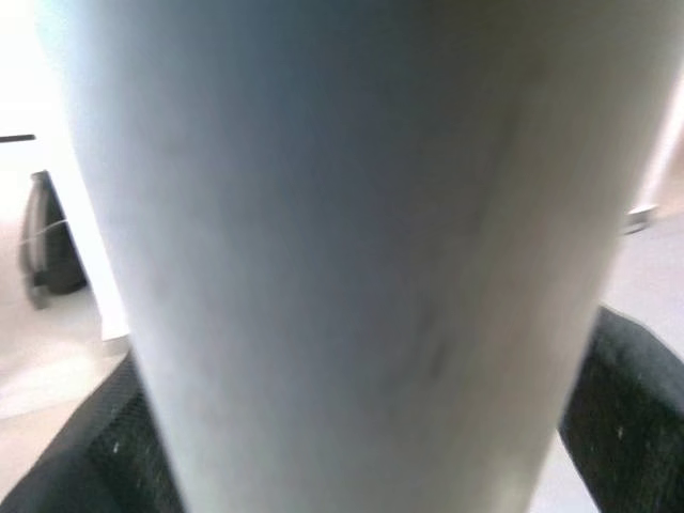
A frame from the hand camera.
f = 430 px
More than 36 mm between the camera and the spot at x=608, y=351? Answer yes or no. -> yes
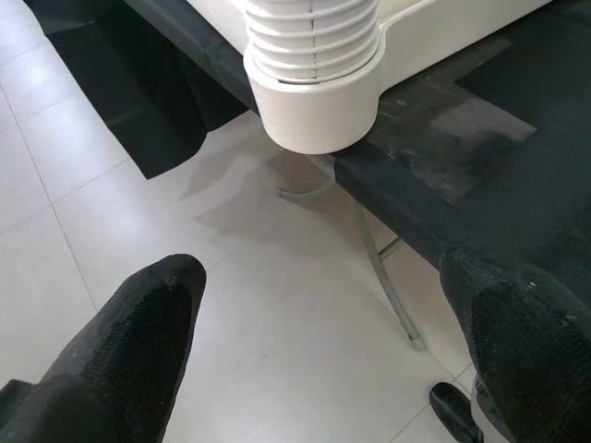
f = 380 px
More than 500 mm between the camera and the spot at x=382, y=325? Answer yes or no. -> yes
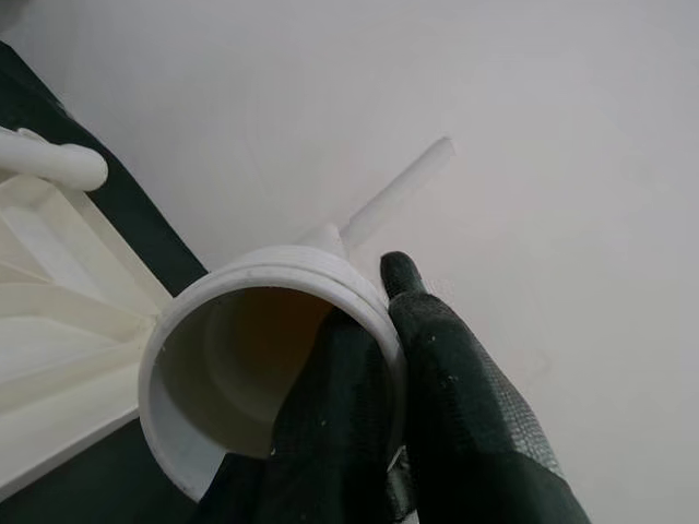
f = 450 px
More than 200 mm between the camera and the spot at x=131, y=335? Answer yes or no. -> yes
